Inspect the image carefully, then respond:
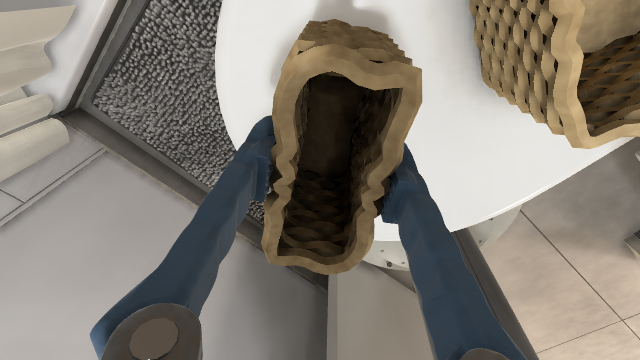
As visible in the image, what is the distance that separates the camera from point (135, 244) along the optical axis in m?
0.684

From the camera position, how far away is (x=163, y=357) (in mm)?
62

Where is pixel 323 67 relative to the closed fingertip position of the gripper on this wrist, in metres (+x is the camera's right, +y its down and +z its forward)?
(-0.004, -0.028, -0.058)

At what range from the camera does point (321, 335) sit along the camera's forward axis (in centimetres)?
90.2

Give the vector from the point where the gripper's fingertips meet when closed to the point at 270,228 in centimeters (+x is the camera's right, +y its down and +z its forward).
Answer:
(-3.1, 3.9, -1.4)

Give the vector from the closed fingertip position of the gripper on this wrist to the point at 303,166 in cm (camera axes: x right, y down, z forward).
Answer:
(-1.9, 0.3, 7.4)

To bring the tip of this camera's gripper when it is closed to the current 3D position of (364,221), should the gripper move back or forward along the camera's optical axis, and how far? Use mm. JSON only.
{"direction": "back", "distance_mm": 19}

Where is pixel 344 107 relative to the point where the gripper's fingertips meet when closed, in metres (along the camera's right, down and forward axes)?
(0.012, -0.038, 0.046)

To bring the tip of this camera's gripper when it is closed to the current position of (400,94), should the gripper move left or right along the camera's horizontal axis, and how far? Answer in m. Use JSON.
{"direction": "right", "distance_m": 0.027}

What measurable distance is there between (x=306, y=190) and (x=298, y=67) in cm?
12.9

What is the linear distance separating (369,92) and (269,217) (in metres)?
0.100

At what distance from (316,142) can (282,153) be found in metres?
0.103

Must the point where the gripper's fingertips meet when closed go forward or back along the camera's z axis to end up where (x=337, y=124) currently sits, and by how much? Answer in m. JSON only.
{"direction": "forward", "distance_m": 0.054}

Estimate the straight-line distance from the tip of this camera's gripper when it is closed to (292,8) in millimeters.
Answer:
140

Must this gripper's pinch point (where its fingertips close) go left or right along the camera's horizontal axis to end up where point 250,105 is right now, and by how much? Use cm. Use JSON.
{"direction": "left", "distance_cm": 7.0}

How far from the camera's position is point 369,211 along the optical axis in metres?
0.154

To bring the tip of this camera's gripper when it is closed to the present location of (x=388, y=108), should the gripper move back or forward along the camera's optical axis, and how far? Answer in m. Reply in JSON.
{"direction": "back", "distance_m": 0.032}

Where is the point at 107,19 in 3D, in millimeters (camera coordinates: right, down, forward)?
(-433, -327, 633)

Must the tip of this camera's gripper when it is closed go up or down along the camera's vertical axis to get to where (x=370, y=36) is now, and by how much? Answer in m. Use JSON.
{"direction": "up", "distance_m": 0.058}

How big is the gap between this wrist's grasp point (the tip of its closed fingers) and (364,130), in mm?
30
